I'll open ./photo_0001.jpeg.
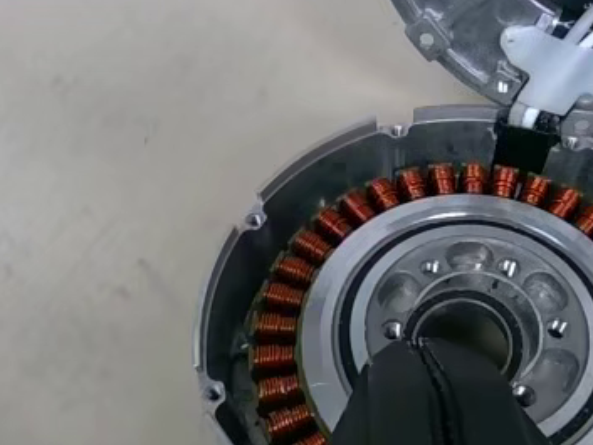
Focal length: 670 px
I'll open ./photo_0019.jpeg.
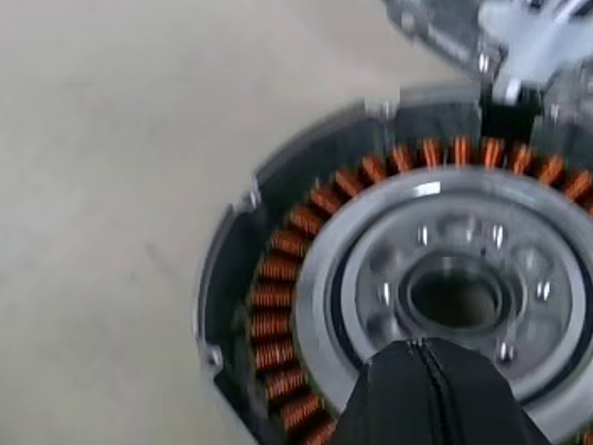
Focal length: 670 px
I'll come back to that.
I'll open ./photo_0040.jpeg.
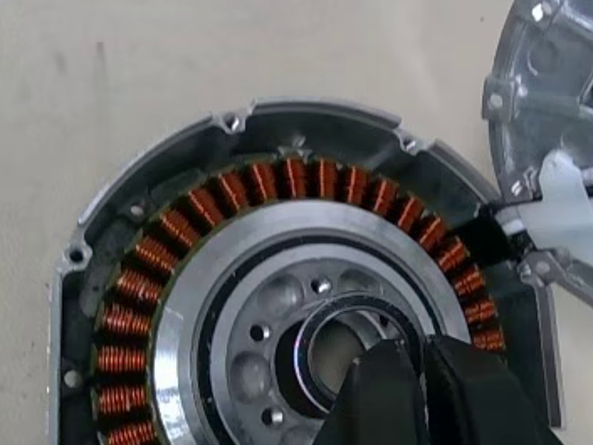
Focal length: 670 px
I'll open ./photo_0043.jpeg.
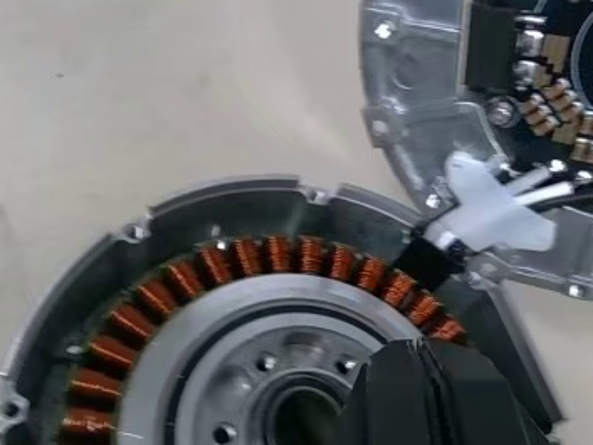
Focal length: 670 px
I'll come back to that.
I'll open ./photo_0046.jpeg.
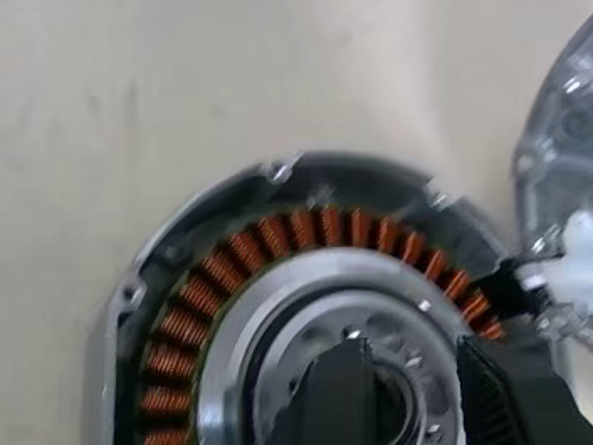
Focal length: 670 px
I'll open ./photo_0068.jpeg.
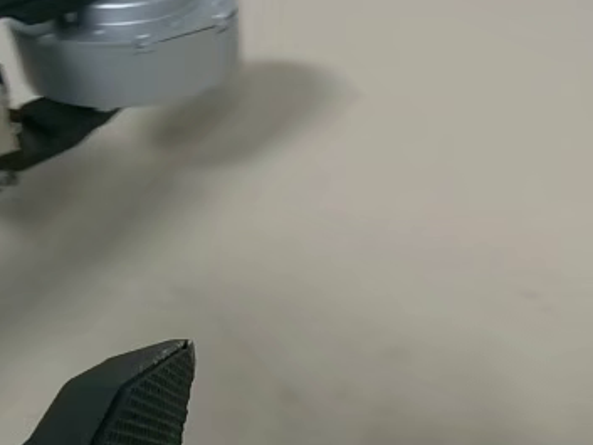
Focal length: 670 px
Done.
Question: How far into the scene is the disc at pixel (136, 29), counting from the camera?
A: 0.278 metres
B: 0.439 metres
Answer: A

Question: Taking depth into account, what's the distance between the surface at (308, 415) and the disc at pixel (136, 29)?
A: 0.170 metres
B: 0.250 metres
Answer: A

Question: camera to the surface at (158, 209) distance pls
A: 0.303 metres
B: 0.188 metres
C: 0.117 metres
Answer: A

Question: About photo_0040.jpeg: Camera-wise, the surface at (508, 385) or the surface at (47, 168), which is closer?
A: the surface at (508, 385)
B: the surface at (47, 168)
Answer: A

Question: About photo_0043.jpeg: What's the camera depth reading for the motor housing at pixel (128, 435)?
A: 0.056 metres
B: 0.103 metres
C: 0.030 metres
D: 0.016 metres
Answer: B

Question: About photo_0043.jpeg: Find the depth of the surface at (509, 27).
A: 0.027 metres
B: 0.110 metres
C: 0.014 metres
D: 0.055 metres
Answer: B

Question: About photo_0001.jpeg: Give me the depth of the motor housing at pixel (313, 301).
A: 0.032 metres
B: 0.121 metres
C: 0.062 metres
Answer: B

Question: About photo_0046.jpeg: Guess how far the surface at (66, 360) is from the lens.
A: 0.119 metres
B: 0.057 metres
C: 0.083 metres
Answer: A

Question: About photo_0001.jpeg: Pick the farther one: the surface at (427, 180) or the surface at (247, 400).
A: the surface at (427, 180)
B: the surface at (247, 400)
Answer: A

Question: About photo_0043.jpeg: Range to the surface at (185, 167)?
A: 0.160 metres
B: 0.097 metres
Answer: A

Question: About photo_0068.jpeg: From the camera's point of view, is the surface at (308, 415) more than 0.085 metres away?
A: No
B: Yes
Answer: B

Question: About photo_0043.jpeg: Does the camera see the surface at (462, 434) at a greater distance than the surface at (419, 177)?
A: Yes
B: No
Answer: B

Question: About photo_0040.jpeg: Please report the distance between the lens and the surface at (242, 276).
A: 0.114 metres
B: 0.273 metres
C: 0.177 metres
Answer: A

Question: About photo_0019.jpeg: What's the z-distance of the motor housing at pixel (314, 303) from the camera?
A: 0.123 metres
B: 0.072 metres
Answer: A

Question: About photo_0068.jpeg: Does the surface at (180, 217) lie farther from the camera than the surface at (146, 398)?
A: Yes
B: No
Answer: A

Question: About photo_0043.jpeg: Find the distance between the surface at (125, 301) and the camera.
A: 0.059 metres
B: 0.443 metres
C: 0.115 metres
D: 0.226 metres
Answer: C

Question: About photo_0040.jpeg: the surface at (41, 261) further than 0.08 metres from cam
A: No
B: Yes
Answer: B

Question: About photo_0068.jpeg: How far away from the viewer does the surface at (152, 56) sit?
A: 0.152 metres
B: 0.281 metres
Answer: B

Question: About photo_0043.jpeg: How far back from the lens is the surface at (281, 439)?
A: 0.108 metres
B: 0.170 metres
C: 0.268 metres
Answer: A

